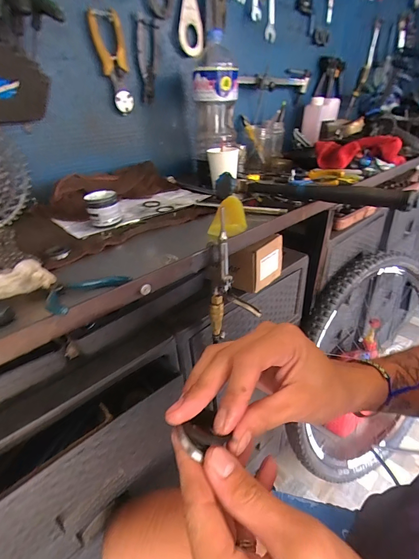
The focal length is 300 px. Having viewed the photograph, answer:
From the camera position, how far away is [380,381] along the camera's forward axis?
0.274 metres

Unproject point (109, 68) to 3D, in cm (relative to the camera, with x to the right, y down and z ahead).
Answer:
(-20.0, -42.0, 59.1)

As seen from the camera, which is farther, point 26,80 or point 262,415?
point 26,80

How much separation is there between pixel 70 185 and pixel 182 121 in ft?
1.147

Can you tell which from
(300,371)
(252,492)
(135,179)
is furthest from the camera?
(135,179)

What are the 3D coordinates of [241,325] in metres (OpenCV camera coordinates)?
(0.061, 0.087, 0.562)

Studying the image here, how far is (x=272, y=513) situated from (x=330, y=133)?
1.021 meters

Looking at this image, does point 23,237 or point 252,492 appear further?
point 23,237

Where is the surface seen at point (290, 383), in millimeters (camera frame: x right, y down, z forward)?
(62, 79, 225)

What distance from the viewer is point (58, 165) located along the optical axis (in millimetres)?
605

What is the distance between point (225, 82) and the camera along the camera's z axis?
0.635 meters

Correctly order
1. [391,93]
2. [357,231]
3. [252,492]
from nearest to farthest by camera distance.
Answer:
[252,492], [357,231], [391,93]

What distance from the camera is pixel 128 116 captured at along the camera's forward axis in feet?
2.161

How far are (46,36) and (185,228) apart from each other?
1.271 feet

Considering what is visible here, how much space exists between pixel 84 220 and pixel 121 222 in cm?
8.2

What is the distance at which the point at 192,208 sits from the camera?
586mm

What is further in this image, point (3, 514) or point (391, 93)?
point (391, 93)

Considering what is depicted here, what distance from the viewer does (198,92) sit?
65.1cm

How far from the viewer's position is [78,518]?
442 mm

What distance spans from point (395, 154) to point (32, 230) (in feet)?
2.868

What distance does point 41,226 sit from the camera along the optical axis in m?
0.531

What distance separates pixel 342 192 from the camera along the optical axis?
500 millimetres

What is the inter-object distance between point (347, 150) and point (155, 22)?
20.74 inches
